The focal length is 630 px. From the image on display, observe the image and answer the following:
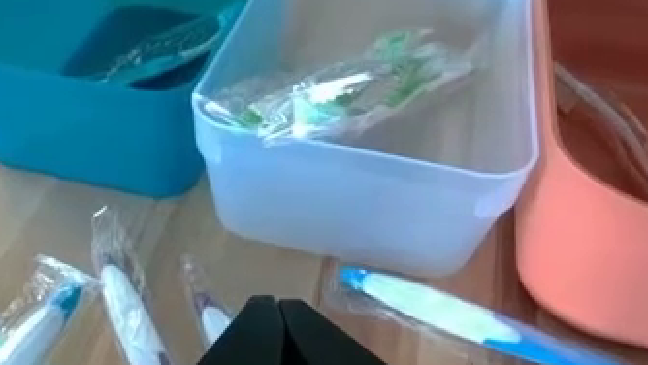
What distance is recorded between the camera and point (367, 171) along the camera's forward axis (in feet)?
0.76

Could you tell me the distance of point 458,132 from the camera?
1.103ft

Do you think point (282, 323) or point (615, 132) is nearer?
point (282, 323)

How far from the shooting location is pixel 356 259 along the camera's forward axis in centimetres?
27.0

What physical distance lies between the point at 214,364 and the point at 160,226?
21.0cm

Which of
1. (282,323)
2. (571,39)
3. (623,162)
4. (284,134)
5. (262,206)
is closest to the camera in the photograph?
(282,323)

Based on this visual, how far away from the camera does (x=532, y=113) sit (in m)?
0.25

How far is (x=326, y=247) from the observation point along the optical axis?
269mm

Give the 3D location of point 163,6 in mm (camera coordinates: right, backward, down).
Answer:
(-107, -415, -117)

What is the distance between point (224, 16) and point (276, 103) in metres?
0.18

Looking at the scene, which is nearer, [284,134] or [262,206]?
[284,134]

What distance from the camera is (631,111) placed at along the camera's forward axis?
1.207 feet

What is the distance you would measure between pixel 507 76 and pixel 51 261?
8.77 inches

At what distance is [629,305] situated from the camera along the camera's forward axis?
0.761ft

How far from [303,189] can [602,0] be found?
0.704 feet

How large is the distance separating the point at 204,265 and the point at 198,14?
0.21m

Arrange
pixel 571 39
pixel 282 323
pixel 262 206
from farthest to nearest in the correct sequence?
pixel 571 39 > pixel 262 206 > pixel 282 323

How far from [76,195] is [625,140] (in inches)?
10.28

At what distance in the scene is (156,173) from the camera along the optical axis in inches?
10.83

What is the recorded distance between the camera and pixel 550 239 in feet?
0.77

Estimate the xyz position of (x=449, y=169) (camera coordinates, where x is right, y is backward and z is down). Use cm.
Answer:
(4.1, -22.4, -0.4)

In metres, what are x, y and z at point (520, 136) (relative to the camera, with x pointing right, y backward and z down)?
(0.072, -0.253, -0.017)

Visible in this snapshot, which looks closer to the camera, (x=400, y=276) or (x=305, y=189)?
(x=305, y=189)
